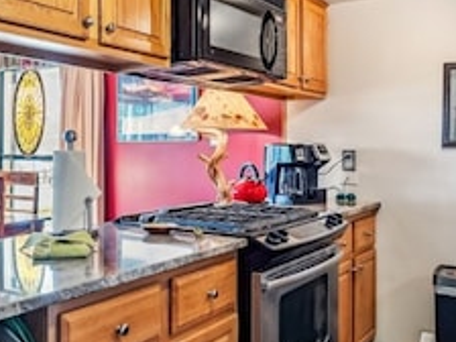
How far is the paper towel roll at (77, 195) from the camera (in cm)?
208.6
